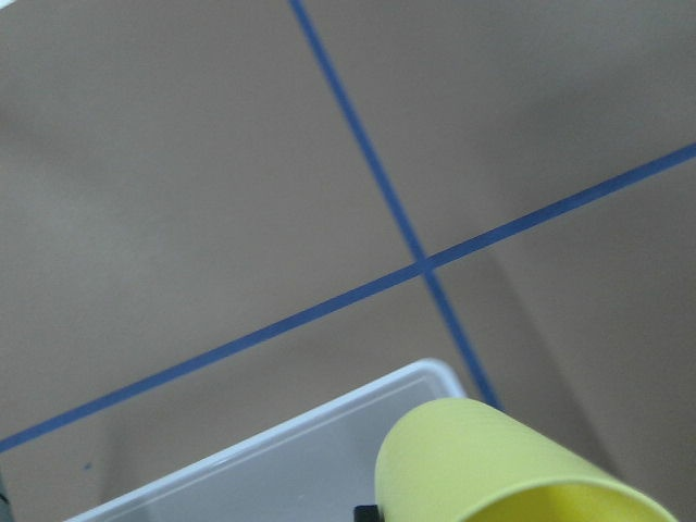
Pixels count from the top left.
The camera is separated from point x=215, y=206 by 42.0 centimeters.
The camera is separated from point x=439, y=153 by 39.6 centimeters.
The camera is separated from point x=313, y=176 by 41.0 centimeters.
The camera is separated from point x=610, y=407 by 35.1 centimeters.
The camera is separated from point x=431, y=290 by 38.2 centimeters.
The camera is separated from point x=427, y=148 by 39.8 centimeters.
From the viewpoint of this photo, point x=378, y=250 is 39.3 centimeters away.
